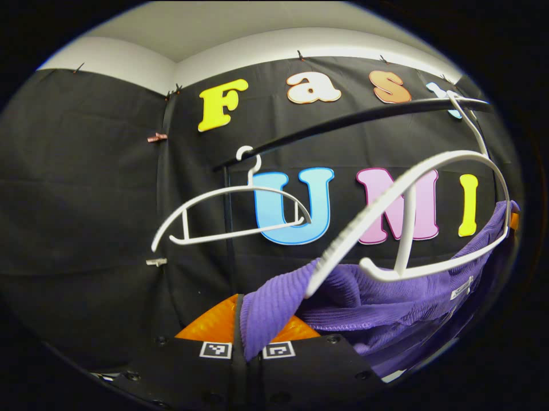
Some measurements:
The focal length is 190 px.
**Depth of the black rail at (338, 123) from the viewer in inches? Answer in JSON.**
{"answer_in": 8.1}

